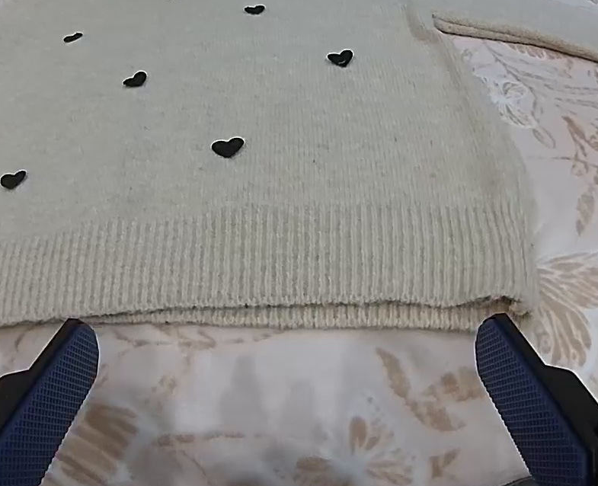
Q1. Now find how far the spot at column 203, row 158 is from the spot at column 299, row 147.
(A) 9 cm
(B) 6 cm
A1. B

Q2. closest to cam between the spot at column 203, row 158 and the spot at column 81, row 235?
(A) the spot at column 81, row 235
(B) the spot at column 203, row 158
A2. A

Q3. please estimate depth for the spot at column 518, row 369
(A) 9 cm
(B) 6 cm
A3. A

